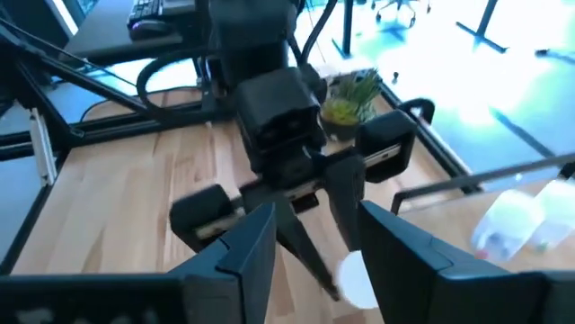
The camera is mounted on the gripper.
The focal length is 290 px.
Looking through the camera, pixel [375, 139] is about 0.23m away.
The estimated depth of pixel [440, 94] from the camera is 2.29m.
From the viewpoint of this photo, pixel [246, 236] is 0.08m away.
